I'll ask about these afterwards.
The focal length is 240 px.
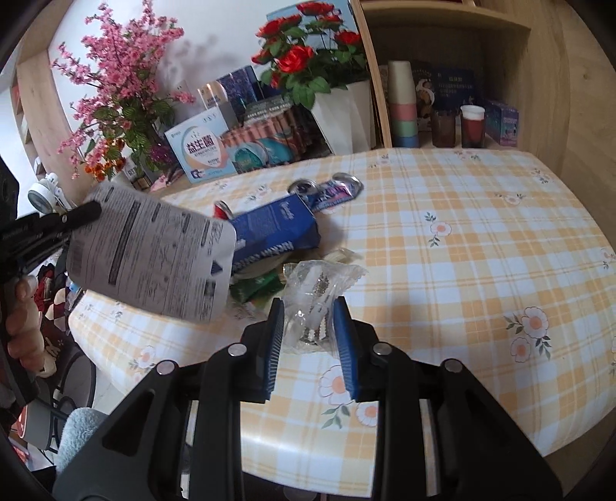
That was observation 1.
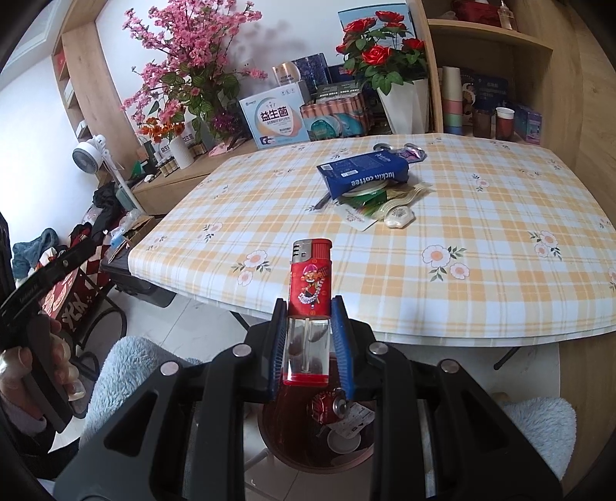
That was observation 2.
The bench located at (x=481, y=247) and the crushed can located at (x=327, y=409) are 52.1 cm apart.
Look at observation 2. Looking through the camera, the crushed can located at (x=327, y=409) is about 51.0 cm away.
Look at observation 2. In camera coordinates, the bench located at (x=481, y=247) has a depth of 26.4 cm.
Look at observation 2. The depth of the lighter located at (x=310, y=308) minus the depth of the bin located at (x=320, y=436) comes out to -35.9 cm.
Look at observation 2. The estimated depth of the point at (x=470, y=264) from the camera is 25.3 cm.
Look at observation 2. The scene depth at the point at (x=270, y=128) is 85.7 cm.
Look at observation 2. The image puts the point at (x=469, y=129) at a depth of 60.7 cm.
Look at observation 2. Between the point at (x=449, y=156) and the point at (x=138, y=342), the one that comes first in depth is the point at (x=138, y=342).
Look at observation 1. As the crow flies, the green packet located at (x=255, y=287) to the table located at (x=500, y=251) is 30.2 cm.
